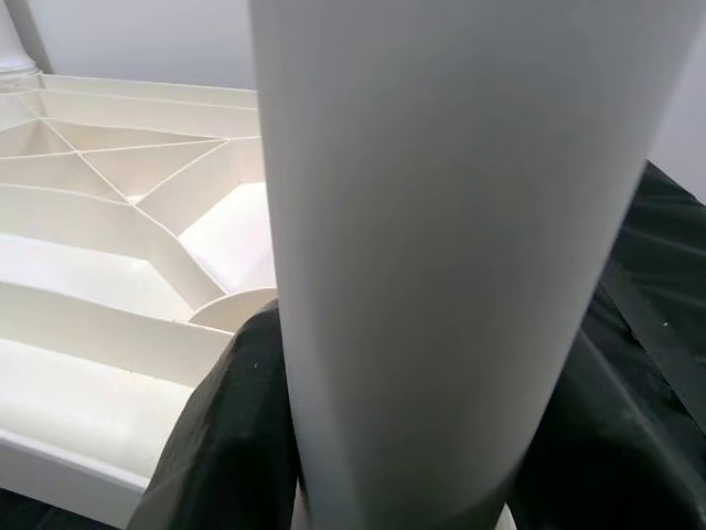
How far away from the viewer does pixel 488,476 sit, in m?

0.056 m, roughly.

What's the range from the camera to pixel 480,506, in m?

Looks like 0.059 m.

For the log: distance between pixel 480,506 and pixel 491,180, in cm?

About 4.3 cm, straight-line.

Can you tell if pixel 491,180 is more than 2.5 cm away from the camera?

Yes.

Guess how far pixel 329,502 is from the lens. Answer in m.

I'd say 0.062 m.

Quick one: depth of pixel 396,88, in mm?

43 mm, roughly.

